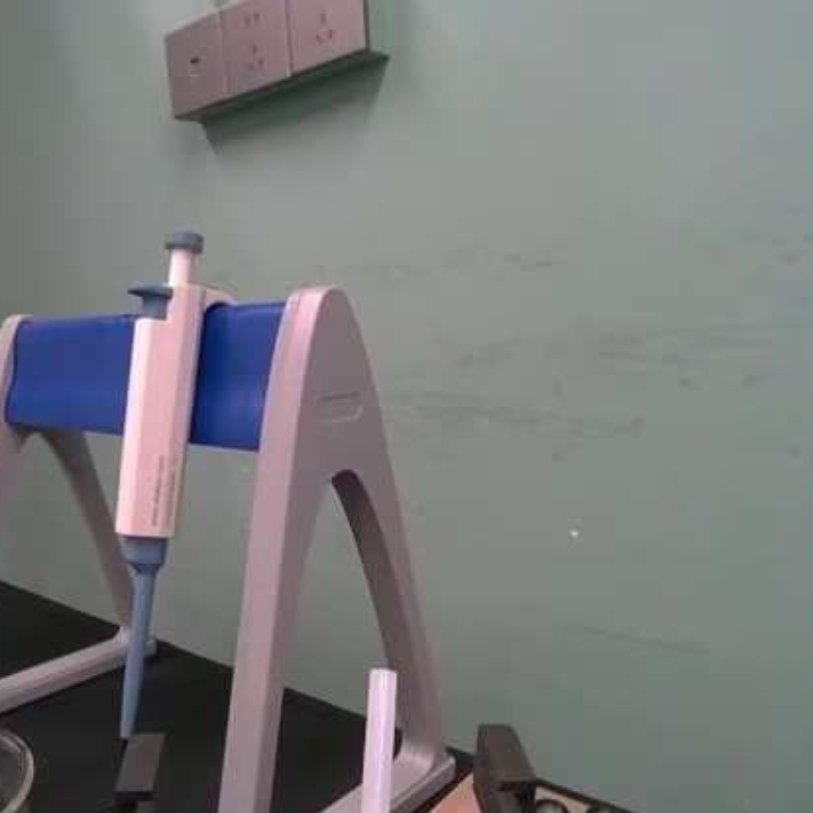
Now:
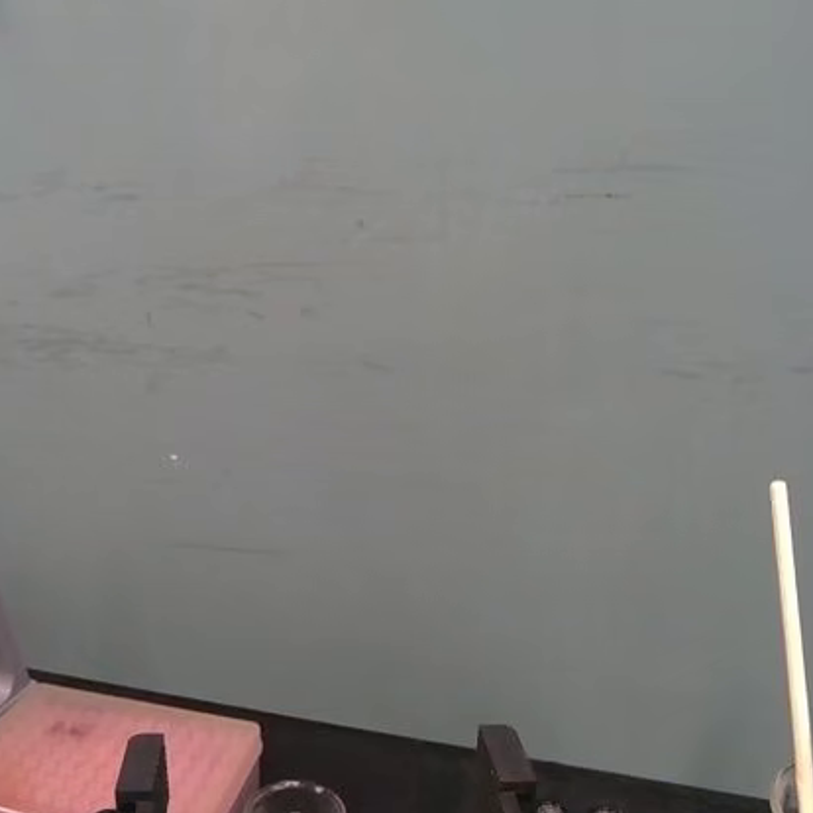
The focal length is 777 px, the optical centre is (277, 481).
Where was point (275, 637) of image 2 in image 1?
[685, 747]
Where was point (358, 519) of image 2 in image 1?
[809, 623]
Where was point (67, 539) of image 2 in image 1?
[450, 608]
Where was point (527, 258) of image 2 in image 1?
out of view
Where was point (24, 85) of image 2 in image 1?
[445, 165]
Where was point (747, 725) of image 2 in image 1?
out of view
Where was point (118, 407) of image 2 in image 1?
[517, 477]
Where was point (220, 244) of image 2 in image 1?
[648, 308]
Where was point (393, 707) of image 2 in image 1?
out of view
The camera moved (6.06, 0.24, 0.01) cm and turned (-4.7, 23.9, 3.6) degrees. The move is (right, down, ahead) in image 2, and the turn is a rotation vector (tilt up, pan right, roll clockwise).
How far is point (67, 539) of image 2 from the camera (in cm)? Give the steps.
In image 1: (450, 608)
Lens distortion: small
Corrected for the turn = (450, 608) rotated by (4.7, -23.9, -3.6) degrees = (127, 541)
Parallax in x = 127 - 67 = 60 px
Pixels from centre = 127 - 277 = -150 px
Depth = (focal length * move right - pixels from centre * move ahead) / parallax = (777 * 6.06 - (-150) * 0.01) / 60 = (4708.62 - (-1.5)) / 60 = 4710.12 / 60 = 78.5 cm
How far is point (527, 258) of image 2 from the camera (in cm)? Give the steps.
In image 1: out of view, so can't triangulate
Depth ≈ 57.7 cm
